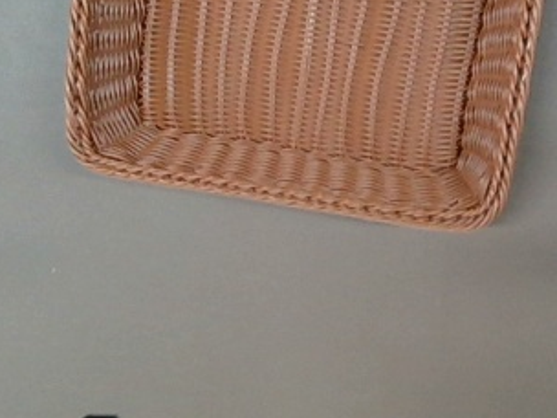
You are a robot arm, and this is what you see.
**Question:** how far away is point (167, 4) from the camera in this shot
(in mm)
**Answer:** 596 millimeters

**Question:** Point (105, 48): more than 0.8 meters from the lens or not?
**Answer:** No

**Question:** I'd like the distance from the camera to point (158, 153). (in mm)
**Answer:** 590 millimeters

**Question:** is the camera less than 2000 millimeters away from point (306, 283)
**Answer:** Yes

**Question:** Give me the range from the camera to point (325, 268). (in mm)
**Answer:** 626 millimeters

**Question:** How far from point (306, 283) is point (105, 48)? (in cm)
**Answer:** 25.5 centimeters

